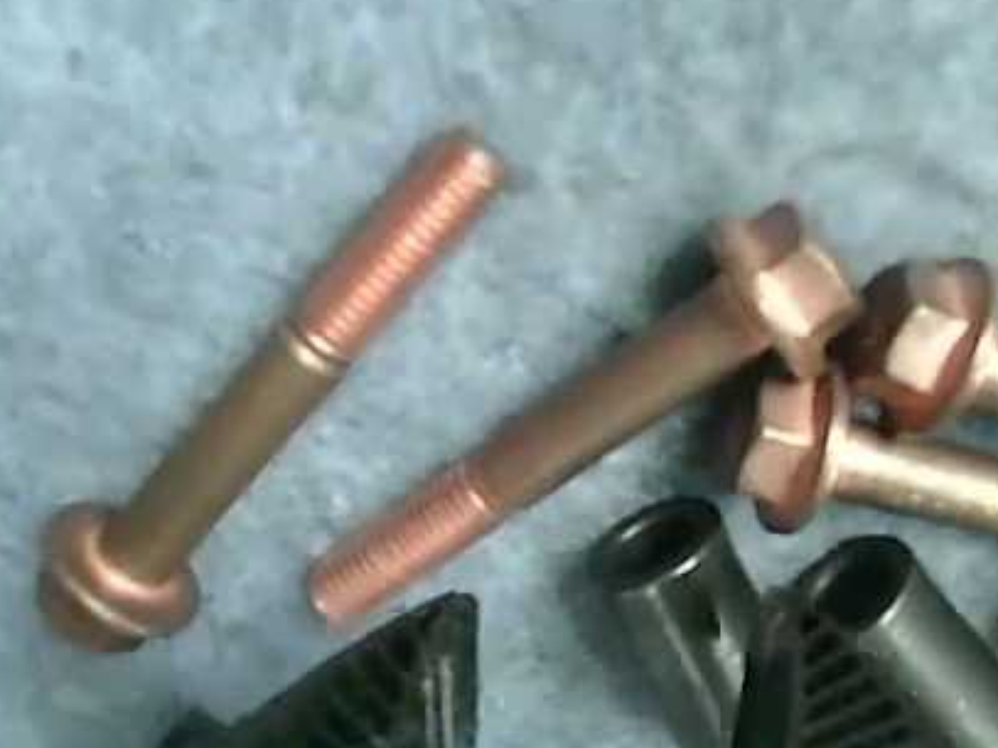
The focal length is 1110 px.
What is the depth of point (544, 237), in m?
0.126
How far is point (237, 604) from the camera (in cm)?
14.6
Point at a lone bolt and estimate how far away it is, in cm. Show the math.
Pixel: (266, 394)
Opposite edges: (60, 631), (498, 189)
Size in pixels = sqrt((498 - 60)^2 + (631 - 189)^2) = 622 px
Physical size: about 7.3 cm
Depth = focal length * physical size / size in pixels = 1110 * 7.3 / 622 = 13.0 cm
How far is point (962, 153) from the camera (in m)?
0.122
